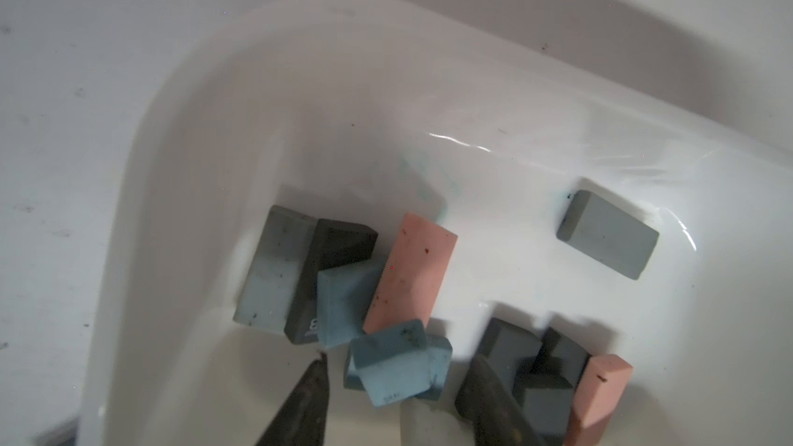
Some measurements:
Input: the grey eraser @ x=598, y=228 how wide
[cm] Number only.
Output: 2.4
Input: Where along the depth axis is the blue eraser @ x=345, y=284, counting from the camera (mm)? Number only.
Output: 115
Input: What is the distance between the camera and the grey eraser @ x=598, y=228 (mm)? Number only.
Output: 145
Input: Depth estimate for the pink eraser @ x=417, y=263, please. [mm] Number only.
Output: 119
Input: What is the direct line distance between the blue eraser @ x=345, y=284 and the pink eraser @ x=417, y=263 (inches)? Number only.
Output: 1.1
